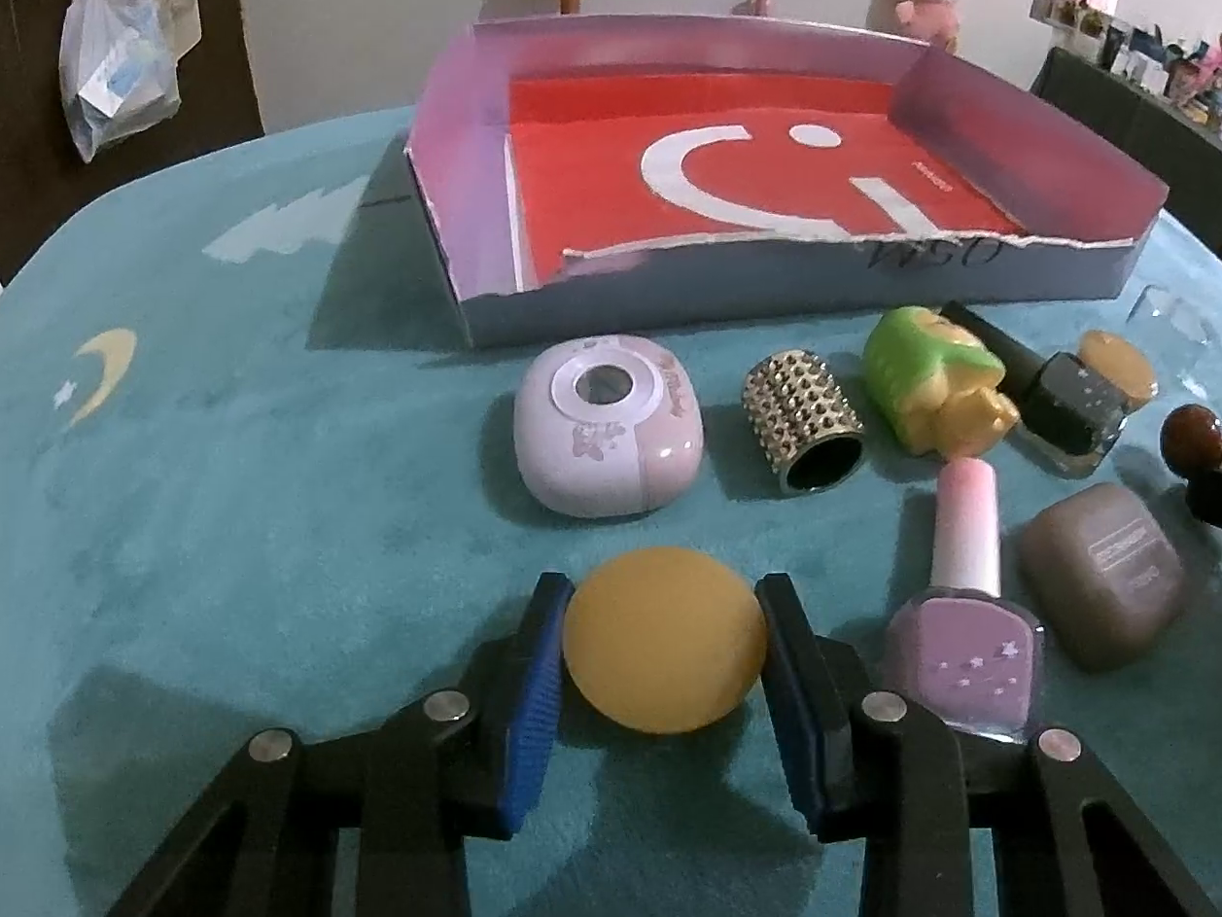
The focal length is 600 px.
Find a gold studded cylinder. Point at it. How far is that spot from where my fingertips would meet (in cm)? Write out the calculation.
Where the fingertips would meet: at (659, 595), depth ≈ 13.1 cm
Gold studded cylinder: at (802, 421), depth ≈ 14.0 cm
Ahead = object depth − fingertip depth = 14.0 − 13.1 = 0.9 cm
Right of the fingertips ≈ 3.4 cm
Down from the fingertips ≈ -3.9 cm
Distance = √(ahead² + right² + down²) = √(0.9² + 3.4² + (-3.9)²) = 5.3 cm
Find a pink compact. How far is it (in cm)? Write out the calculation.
Position in the image: (608, 440)
Opposite edges: (512, 439), (702, 415)
Span in pixels = √((702 − 512)² + (439 − 415)²) = 192 px
Actual span ≈ 4.5 cm
Depth = focal length × actual span / span in pixels = 600 × 4.5 / 192 = 14.1 cm
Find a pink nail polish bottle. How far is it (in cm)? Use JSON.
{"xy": [958, 625], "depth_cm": 10.8}
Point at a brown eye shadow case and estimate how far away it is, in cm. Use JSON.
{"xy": [1108, 576], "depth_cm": 11.5}
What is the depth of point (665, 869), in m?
0.092
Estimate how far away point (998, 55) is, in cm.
105.3
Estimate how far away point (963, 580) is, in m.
0.118
